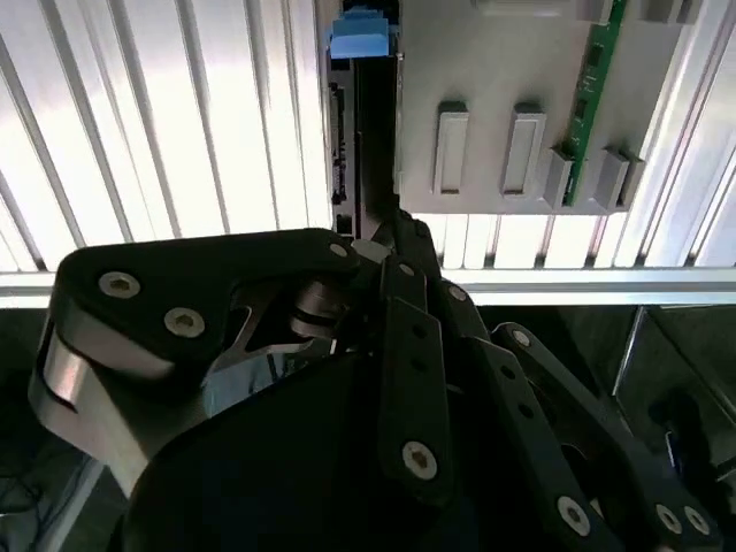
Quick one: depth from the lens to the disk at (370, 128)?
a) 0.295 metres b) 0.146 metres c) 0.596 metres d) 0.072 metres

b

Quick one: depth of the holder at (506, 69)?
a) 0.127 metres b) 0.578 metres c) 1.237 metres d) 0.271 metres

d

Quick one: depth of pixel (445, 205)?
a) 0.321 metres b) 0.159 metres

a

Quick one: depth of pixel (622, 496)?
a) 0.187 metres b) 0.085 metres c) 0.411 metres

b

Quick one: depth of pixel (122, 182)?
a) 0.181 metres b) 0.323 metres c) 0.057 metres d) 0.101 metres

b

